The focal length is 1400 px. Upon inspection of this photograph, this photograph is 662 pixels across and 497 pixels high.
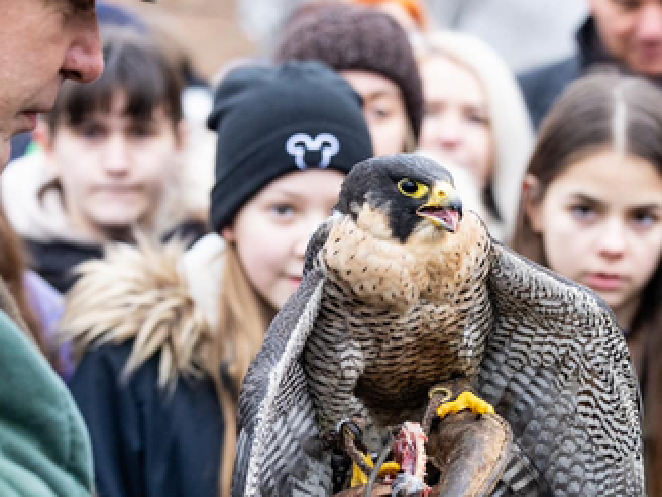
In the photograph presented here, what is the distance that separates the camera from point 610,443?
8.39 ft

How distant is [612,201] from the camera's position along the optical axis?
357 cm

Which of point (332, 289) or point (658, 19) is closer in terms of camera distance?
point (332, 289)

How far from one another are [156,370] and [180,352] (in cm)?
8

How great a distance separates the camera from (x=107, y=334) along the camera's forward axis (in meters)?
3.48

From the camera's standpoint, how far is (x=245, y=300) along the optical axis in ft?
11.4

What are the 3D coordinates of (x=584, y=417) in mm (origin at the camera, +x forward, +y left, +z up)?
(2561, -469, -312)

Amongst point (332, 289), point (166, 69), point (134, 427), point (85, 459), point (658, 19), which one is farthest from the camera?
point (658, 19)

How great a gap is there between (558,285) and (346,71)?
2050 millimetres

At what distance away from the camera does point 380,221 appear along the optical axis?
2.55m

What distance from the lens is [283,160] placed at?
11.3 ft

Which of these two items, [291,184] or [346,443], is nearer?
[346,443]

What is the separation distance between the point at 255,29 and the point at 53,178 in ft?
41.0

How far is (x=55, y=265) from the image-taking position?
4.88m

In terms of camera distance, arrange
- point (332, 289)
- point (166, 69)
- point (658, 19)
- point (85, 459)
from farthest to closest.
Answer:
point (658, 19), point (166, 69), point (332, 289), point (85, 459)

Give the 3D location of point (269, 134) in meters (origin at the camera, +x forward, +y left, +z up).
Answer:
(3.47, 0.15, 0.28)

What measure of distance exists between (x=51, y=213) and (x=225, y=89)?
1309mm

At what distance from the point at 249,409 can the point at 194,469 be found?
105 centimetres

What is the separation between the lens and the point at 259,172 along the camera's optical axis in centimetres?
345

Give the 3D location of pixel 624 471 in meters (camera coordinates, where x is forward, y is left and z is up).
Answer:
(2.59, -0.55, -0.42)

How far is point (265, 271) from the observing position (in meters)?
3.43

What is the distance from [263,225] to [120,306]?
421 mm

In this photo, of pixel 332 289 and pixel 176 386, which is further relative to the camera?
pixel 176 386
